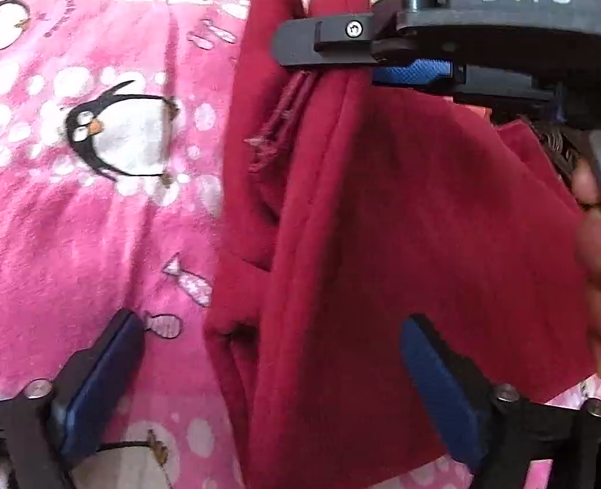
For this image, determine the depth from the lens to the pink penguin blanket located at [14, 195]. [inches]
3.7 inches

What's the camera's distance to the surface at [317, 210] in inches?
3.9 inches

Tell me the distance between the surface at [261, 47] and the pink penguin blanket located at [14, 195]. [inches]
4.1 inches

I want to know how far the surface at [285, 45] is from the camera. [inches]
4.2 inches

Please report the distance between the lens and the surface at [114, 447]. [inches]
3.2 inches

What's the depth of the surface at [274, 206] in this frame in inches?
4.8 inches

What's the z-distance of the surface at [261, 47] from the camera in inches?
4.6 inches

